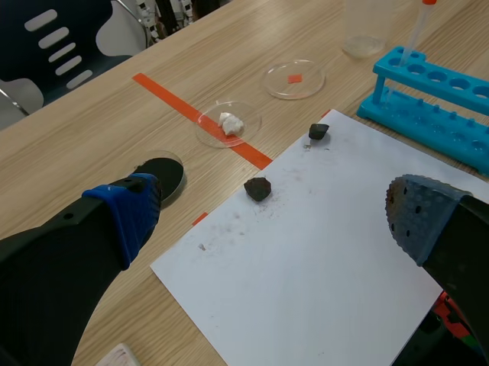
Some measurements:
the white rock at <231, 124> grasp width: 2.8 centimetres
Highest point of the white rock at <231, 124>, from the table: 1.7 centimetres
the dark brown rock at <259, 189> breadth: 2.5 centimetres
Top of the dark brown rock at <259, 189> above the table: 1.8 centimetres
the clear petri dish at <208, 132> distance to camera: 40.6 centimetres
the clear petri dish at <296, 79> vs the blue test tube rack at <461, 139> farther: the clear petri dish
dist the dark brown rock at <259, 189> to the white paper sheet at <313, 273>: 10.2 centimetres
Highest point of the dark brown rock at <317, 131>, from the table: 1.7 centimetres
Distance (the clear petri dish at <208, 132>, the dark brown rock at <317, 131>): 14.4 centimetres
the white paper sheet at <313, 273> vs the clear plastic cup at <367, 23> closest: the white paper sheet
